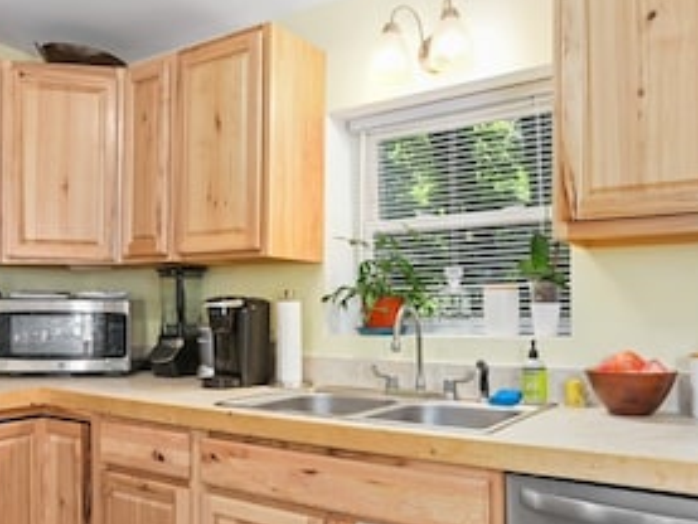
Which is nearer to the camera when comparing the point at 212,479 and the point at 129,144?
the point at 212,479

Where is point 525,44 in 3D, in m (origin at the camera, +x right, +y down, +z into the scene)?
(0.54, -0.66, 2.26)

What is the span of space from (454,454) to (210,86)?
5.59ft

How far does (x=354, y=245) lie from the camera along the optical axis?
2.65m

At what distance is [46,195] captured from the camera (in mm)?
2708

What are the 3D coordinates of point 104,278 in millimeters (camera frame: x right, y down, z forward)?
(-1162, 92, 3221)

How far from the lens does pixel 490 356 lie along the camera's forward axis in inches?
86.6

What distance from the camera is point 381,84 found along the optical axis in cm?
255

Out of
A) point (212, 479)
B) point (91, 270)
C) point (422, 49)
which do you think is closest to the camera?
point (212, 479)

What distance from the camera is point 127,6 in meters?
2.73

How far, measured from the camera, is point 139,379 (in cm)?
268

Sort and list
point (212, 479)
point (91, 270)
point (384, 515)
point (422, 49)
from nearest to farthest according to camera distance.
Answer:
point (384, 515) → point (212, 479) → point (422, 49) → point (91, 270)

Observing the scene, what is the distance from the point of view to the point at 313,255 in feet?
8.47

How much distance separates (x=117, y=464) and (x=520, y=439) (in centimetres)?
128

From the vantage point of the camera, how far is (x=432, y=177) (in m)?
2.55

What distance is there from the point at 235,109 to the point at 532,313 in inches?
49.2

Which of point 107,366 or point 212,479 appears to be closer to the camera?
point 212,479

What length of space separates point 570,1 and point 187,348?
1743mm

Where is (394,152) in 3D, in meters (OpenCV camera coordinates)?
(0.17, -0.40, 2.67)

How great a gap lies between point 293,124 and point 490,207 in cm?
75

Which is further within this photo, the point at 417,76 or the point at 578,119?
the point at 417,76

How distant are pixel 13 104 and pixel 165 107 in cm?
58

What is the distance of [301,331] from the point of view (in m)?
2.57
